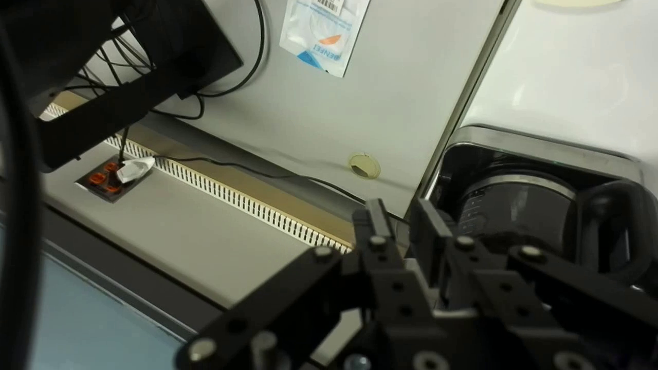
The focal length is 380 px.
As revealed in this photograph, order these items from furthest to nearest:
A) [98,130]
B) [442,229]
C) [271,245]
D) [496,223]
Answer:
[271,245], [98,130], [496,223], [442,229]

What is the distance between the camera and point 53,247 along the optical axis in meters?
0.758

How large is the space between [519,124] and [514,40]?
0.327ft

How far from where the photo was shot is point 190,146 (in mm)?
948

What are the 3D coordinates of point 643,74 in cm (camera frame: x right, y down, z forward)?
(30.5, -10.8, 36.7)

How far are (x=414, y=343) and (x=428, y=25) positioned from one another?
1.922ft

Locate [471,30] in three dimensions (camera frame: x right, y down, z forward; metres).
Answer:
(0.207, -0.228, 0.551)

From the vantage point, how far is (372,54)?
2.128 ft

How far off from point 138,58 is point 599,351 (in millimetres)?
1047

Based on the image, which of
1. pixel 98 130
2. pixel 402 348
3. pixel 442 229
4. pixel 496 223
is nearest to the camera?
pixel 402 348

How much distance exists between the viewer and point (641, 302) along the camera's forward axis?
9.9cm

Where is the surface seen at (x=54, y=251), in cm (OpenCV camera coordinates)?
(-55.3, 13.3, 76.0)

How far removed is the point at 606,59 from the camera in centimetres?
37.2

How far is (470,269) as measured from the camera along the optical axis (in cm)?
11.1

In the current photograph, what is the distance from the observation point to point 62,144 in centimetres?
65.4

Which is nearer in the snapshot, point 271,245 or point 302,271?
point 302,271

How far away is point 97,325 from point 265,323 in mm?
815

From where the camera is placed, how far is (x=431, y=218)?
15.2 centimetres

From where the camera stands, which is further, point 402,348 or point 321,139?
point 321,139

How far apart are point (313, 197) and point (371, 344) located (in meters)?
0.787

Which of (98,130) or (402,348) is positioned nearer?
(402,348)

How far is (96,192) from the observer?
0.852 metres

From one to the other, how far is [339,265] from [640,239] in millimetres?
314
